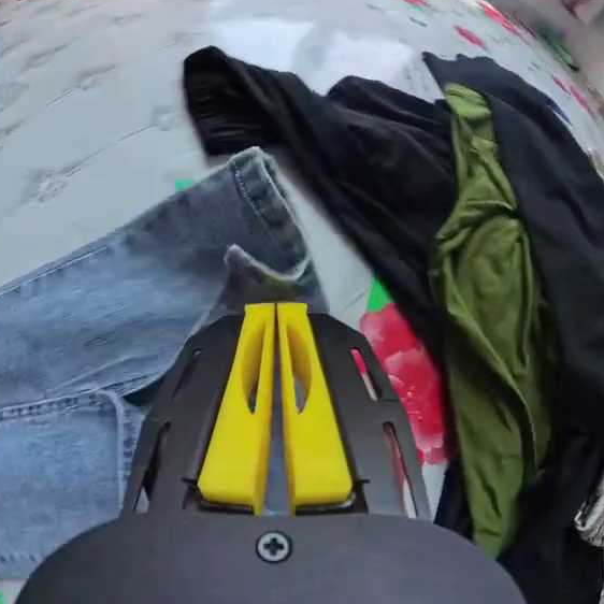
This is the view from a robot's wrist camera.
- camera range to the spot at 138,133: 201 millimeters
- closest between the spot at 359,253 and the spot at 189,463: The spot at 189,463
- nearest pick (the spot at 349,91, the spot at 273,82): The spot at 273,82
